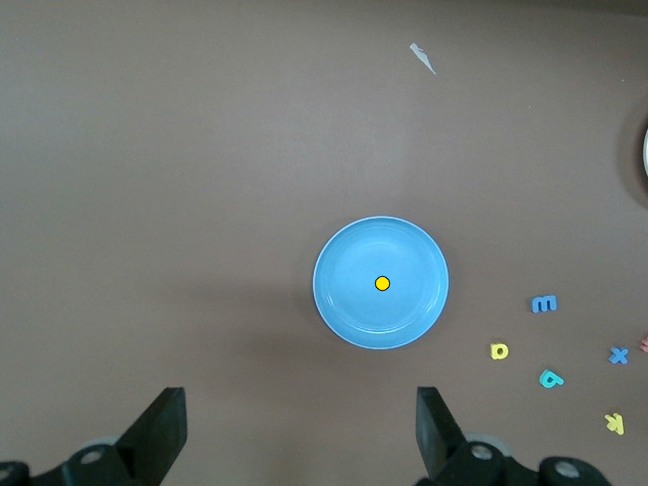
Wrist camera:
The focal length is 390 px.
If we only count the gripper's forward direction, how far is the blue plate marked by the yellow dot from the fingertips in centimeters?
42.6
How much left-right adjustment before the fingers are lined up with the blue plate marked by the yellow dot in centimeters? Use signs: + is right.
+9.2
